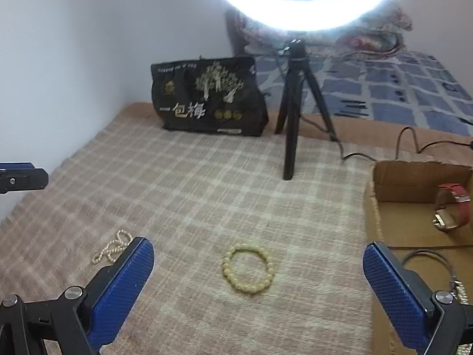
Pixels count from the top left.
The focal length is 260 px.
Input: Planning a pinch grasp on the black bag at pixel (212, 96): how wide is it?
Output: 141 millimeters or so.
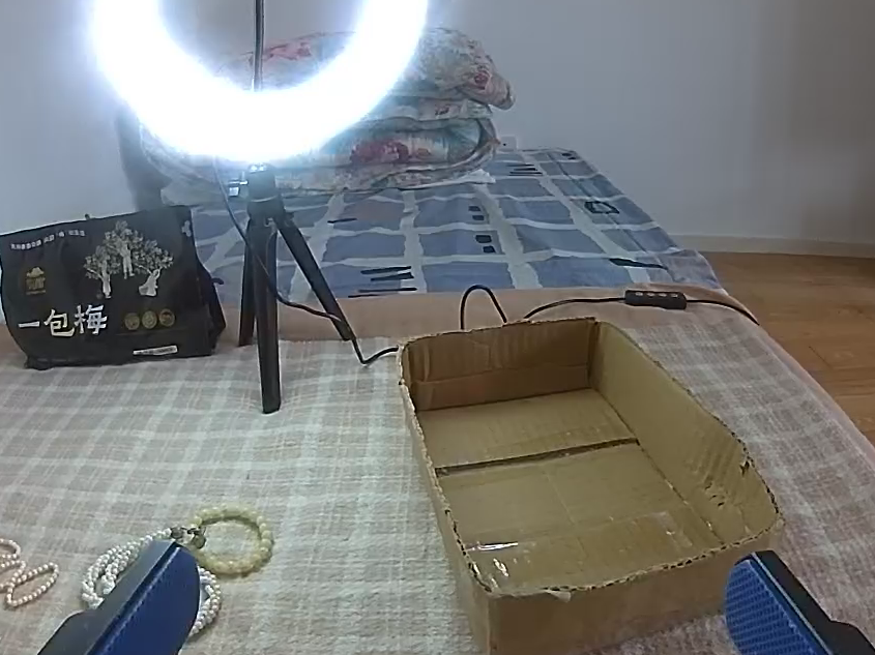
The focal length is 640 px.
Input: Planning a pinch grasp on the cardboard box at pixel (598, 507): how wide is it?
Output: 186 millimeters or so.
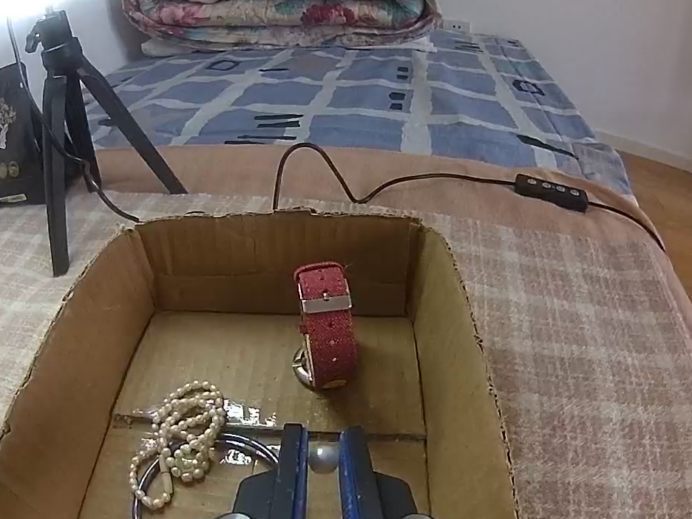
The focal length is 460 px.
Input: Planning a pinch grasp on the red-strap watch at pixel (329, 355): how wide is it?
Output: 21 millimeters or so.
